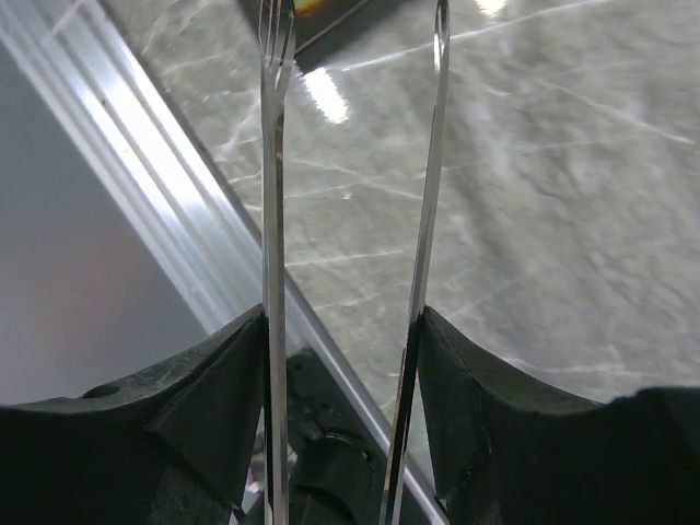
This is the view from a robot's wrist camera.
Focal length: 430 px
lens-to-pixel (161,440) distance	66 mm
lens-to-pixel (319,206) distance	309 mm
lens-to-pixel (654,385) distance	289 mm
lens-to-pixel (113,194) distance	348 mm
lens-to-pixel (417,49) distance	263 mm
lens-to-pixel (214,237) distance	339 mm
